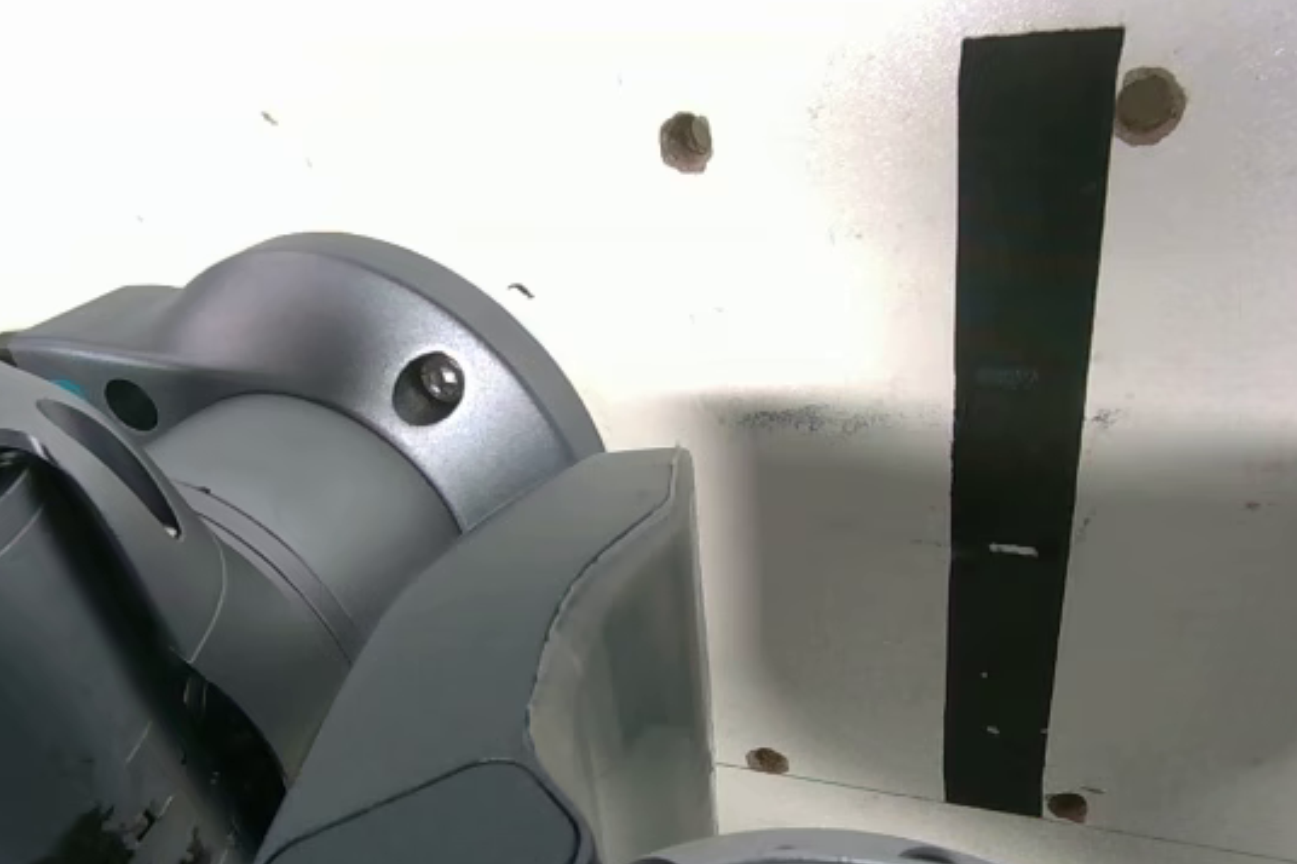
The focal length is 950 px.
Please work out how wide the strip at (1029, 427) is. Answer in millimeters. 20
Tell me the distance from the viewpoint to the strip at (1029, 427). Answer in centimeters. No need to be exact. 15
